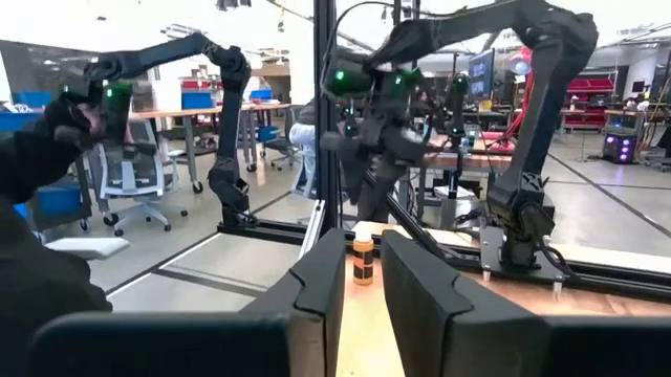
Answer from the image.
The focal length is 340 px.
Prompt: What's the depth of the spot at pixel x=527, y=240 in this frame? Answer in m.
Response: 0.58

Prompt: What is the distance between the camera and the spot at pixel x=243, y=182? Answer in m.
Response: 0.81

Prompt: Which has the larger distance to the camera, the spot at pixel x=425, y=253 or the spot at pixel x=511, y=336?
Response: spot at pixel x=425, y=253

